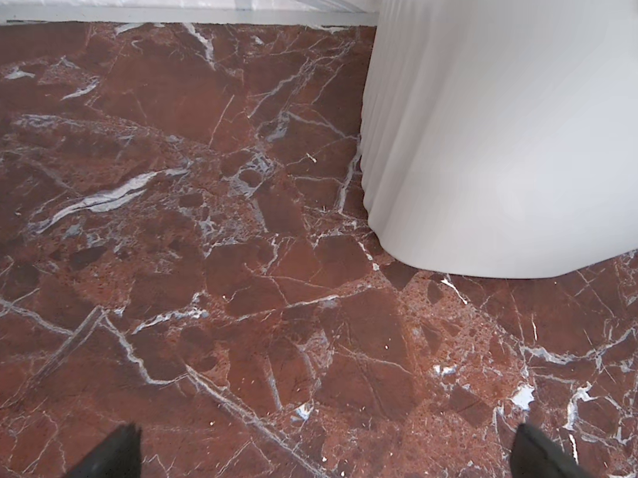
**Find the depth of the point at (382, 163). [inches] Round it.**
10 inches

**How far is it from the point at (58, 443) over to the point at (382, 163) (inches)? Round it.**
11 inches

**camera to the point at (272, 265) longer than camera to the point at (554, 220)?**
yes

**How far apart, point to point, are the point at (368, 388) and the point at (272, 265) (inches)? Round it.**
5 inches

**So how far away from us is the point at (598, 447) in this picture (inches)? Round it.**
12 inches

**Compute the norm of the vector from the point at (63, 186) to the point at (598, 447). [inches] Round it.**
19 inches

**Give the depth of the point at (63, 186) relative to the camera. [inches] Round it.**
13 inches

